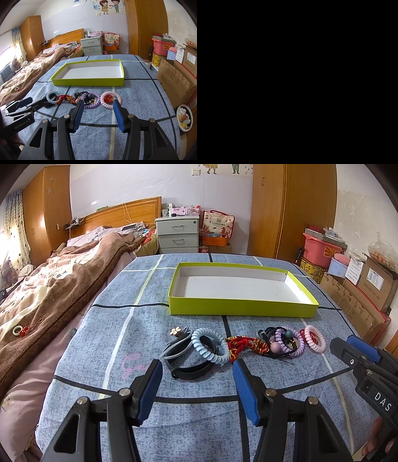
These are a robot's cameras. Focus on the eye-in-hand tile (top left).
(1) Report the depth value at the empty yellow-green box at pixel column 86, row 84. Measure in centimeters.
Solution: 24.8 cm
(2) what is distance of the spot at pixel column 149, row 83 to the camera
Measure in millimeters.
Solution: 219 mm
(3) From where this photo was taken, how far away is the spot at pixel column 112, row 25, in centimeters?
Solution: 136.0 cm
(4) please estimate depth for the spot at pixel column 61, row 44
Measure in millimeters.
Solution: 1560 mm
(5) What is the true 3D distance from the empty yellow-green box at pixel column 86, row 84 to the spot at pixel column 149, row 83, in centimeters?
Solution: 22.0 cm
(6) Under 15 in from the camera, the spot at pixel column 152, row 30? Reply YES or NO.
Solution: NO
